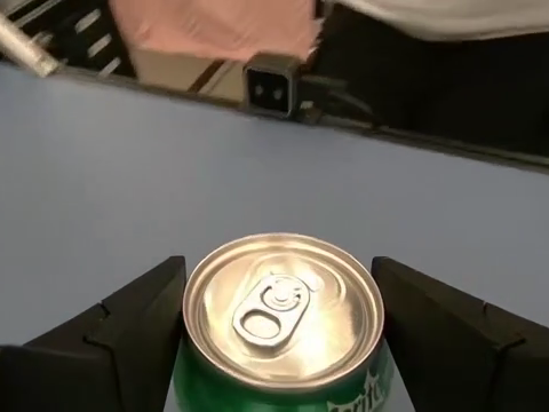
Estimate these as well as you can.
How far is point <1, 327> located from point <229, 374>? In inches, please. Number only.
9.3
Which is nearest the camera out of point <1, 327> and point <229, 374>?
point <229, 374>
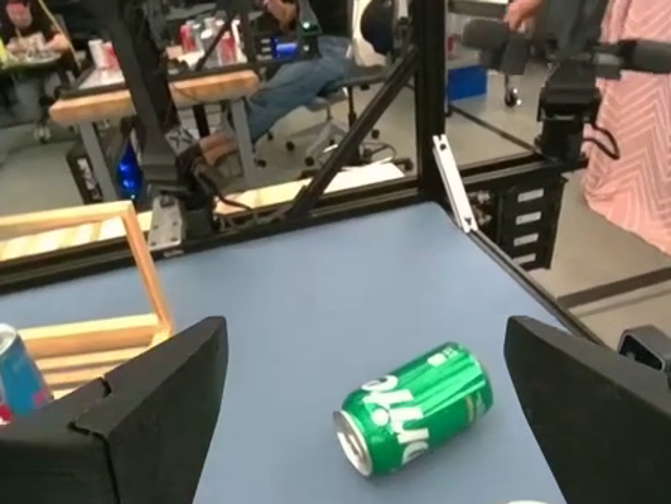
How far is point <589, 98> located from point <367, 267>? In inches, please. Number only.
15.4
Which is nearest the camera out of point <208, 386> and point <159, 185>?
point <208, 386>
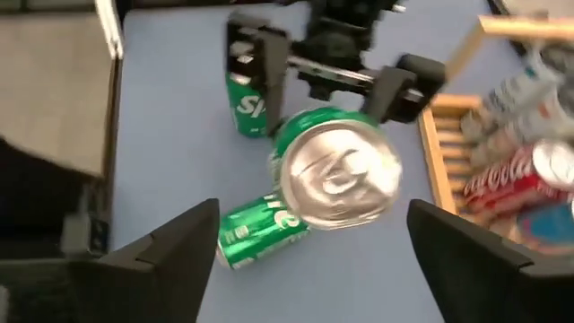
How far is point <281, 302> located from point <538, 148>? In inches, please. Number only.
13.2
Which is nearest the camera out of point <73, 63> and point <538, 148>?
point <538, 148>
